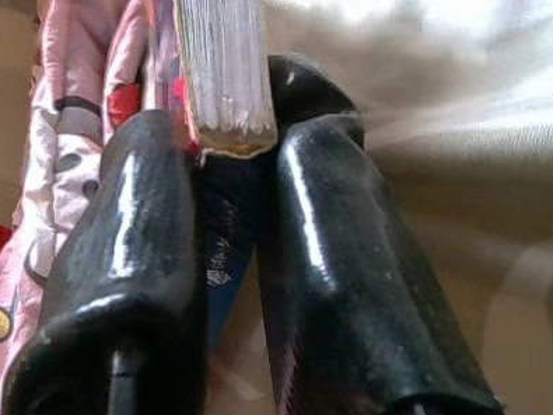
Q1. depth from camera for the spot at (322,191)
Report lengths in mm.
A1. around 65 millimeters

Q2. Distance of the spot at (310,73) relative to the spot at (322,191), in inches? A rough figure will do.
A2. around 1 inch

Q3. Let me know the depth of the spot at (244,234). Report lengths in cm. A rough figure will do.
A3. around 8 centimeters

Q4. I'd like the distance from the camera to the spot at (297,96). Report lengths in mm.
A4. around 79 millimeters

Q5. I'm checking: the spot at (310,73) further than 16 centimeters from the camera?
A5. nope

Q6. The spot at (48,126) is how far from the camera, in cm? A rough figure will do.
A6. around 47 centimeters

